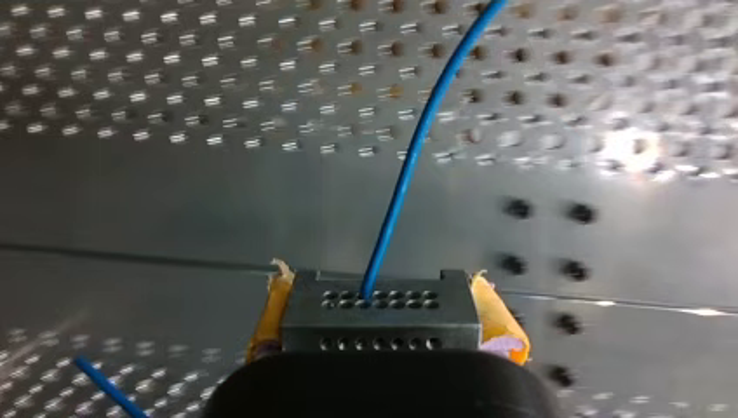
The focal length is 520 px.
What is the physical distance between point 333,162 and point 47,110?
155 millimetres

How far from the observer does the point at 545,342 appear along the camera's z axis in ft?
0.925

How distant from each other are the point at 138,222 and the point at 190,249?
0.106 feet

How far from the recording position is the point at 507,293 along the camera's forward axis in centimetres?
27.8

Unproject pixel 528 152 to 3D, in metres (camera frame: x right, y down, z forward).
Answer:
(0.078, -0.035, 0.261)

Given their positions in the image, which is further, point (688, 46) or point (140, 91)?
point (140, 91)

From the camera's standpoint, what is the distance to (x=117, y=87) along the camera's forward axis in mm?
274

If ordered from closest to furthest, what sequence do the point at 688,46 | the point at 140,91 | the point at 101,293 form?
the point at 688,46, the point at 140,91, the point at 101,293

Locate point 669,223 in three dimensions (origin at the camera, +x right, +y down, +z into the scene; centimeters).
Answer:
(14.8, 0.0, 26.2)

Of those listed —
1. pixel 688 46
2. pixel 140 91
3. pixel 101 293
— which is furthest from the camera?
pixel 101 293

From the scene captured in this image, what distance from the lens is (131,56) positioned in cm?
26.9

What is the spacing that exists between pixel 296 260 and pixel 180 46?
0.409ft

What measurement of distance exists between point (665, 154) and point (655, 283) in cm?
6.6

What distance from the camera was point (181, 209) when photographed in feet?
0.938

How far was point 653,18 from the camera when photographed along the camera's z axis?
24.2cm

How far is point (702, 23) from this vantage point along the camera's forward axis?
0.241 meters

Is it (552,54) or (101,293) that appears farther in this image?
(101,293)

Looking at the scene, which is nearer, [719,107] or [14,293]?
[719,107]

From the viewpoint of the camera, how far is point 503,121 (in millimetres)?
259

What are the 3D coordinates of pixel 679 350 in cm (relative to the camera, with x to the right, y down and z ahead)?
(16.2, 6.7, 27.6)

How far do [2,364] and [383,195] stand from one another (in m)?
0.258

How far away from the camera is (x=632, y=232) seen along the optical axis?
0.265 meters

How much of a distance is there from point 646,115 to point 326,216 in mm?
165
